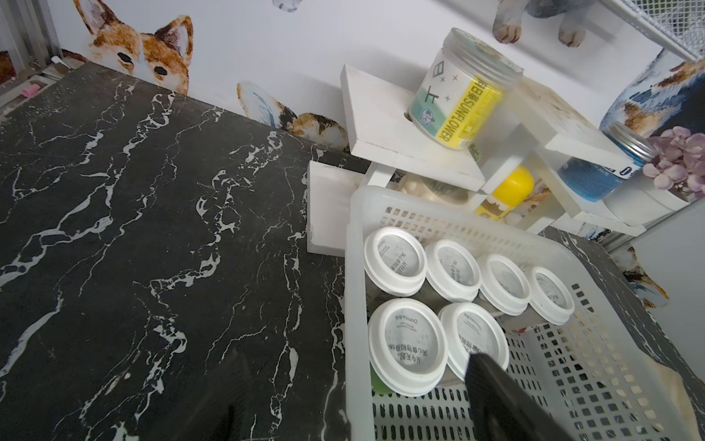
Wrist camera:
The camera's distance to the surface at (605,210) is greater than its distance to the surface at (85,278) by 13.3 centimetres.
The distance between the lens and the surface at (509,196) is 41.3 centimetres.
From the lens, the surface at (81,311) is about 23.6 centimetres away.
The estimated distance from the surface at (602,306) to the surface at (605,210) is 12.9 centimetres.
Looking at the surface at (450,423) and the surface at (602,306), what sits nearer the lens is the surface at (450,423).
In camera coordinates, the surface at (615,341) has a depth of 32.2 centimetres.
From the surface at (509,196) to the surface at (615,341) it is 20.1 centimetres.
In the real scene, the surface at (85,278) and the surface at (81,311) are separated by 2.8 centimetres, point to point.
